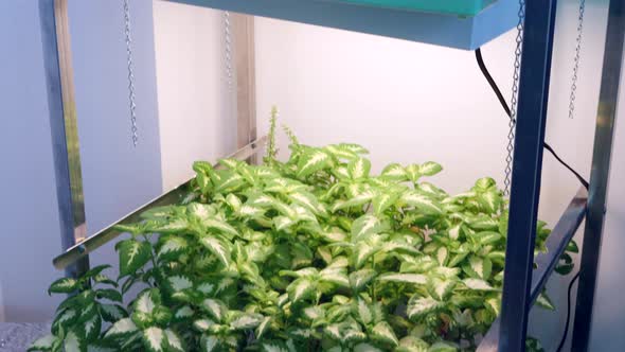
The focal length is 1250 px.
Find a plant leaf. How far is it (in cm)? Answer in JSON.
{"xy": [132, 256], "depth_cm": 235.3}
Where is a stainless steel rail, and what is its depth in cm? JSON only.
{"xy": [135, 214], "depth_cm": 252.8}
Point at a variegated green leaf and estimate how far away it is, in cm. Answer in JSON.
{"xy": [405, 278], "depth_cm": 223.4}
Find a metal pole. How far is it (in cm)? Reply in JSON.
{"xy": [245, 77], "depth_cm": 291.5}
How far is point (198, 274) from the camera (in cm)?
240.9
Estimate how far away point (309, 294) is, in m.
2.249
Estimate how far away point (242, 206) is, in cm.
248.8
